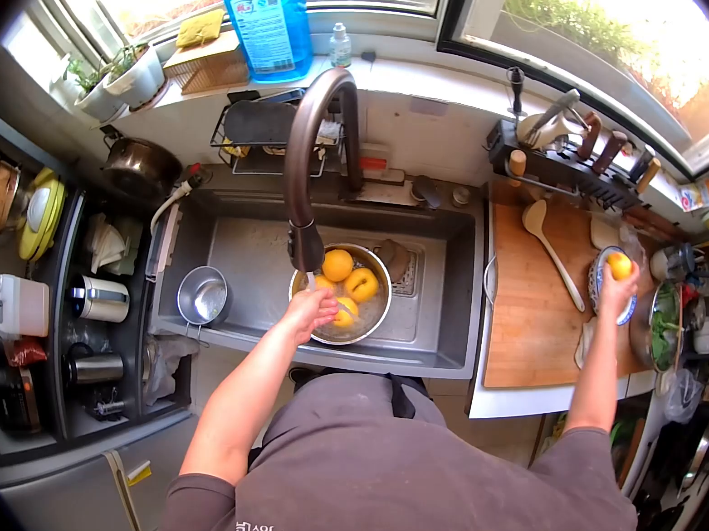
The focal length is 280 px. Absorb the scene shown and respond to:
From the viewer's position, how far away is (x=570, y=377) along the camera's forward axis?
488mm

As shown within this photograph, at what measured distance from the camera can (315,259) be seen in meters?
0.374

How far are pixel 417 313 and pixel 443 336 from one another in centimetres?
10.1

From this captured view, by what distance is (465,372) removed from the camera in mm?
538

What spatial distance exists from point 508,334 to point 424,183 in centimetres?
37.6

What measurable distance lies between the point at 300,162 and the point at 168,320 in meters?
0.596

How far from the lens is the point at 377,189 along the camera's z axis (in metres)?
0.623

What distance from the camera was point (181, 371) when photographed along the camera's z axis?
47.21 inches

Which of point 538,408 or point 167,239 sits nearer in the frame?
point 538,408

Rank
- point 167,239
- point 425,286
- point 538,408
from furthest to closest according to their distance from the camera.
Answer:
point 425,286, point 167,239, point 538,408

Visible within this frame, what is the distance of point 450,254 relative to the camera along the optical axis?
77.0 cm

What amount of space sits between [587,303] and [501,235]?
0.978 ft

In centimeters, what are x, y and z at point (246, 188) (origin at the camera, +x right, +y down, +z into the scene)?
(-27.1, -19.3, 64.2)

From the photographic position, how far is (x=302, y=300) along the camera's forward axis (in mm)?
471

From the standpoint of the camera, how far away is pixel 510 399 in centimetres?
50.1

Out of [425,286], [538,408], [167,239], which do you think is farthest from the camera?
[425,286]

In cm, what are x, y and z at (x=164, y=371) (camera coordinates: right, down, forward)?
(-88.5, 48.5, 100.5)

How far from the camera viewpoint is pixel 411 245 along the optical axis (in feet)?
2.614

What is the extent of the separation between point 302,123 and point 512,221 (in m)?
0.520

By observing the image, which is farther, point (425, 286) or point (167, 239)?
point (425, 286)

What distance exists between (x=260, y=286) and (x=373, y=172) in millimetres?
467

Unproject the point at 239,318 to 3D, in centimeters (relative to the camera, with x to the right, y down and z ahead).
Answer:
(-34.3, 15.6, 77.6)
